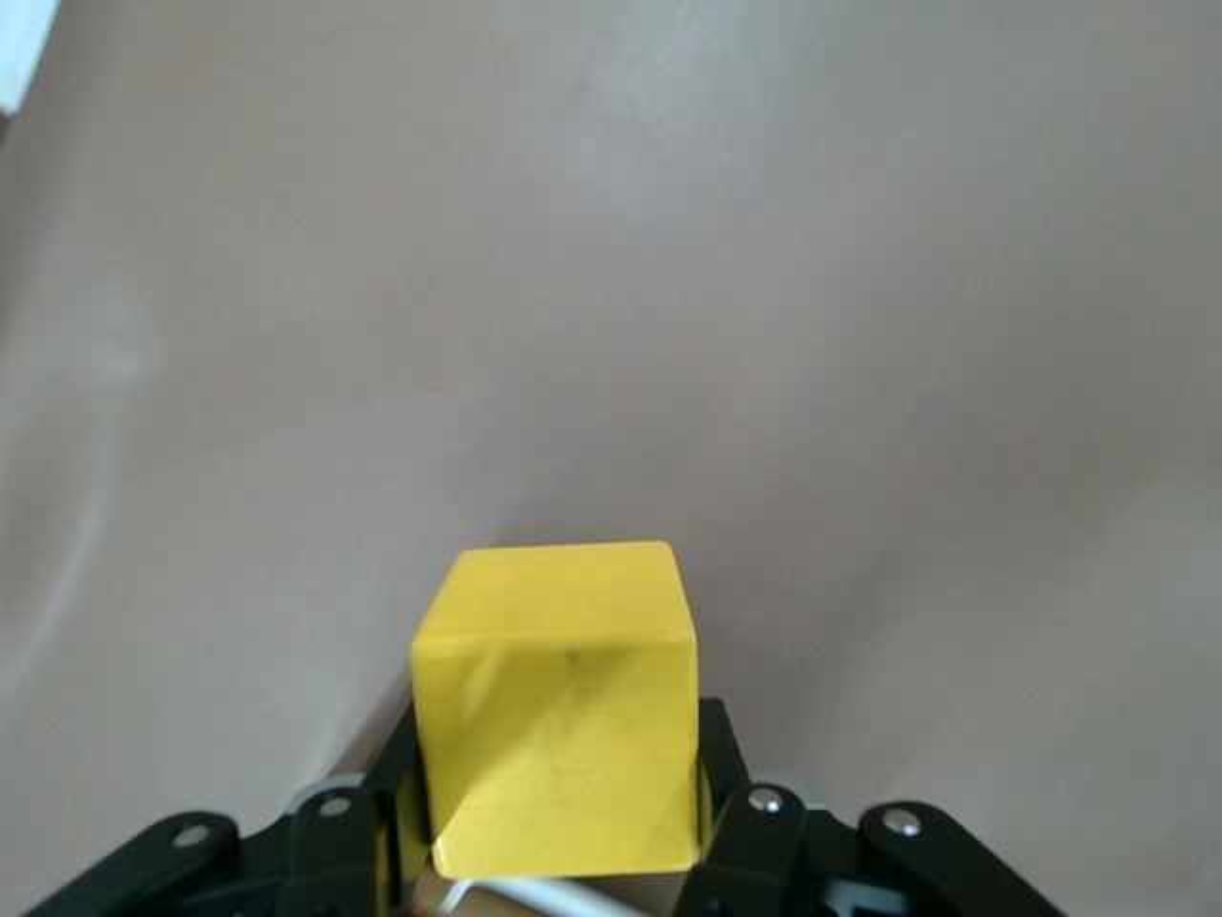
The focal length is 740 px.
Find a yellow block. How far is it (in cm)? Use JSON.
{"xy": [554, 654], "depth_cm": 12.5}
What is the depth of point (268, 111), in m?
0.434
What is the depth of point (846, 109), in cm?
42.8
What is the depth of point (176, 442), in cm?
48.4
